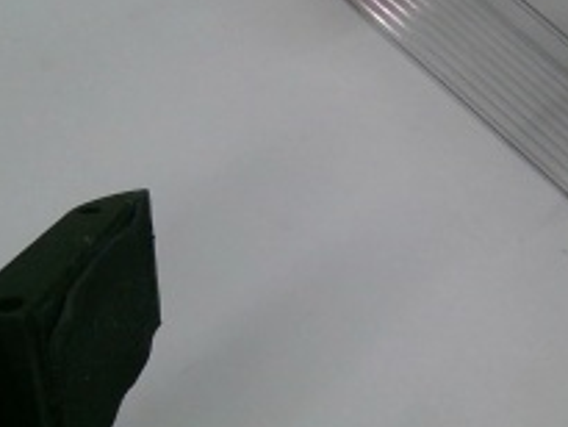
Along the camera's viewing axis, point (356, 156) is 0.309 m out.
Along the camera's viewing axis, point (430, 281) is 0.279 m out.
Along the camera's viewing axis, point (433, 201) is 0.305 m out.
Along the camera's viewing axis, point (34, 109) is 0.283 m out.
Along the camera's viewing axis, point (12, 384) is 0.072 m out.
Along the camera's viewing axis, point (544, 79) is 0.374 m out.
